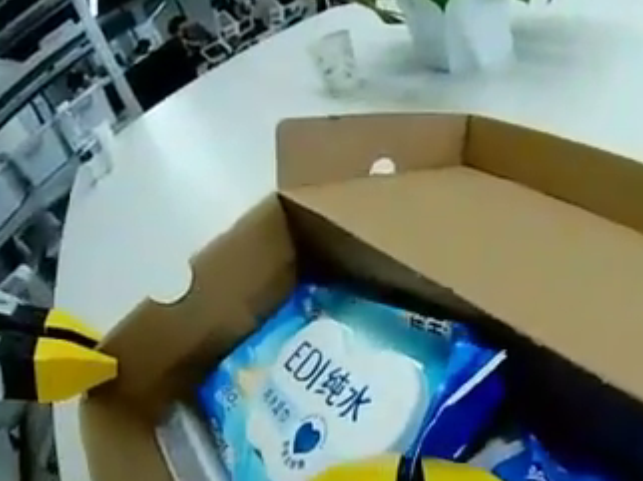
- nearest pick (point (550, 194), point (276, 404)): Point (276, 404).
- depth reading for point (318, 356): 183 mm.
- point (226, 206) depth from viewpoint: 464 mm.
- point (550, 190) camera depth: 239 mm.
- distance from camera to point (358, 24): 1032 mm.
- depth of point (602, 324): 107 mm.
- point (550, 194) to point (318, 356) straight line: 178 mm.
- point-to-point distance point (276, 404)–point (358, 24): 1078 mm.
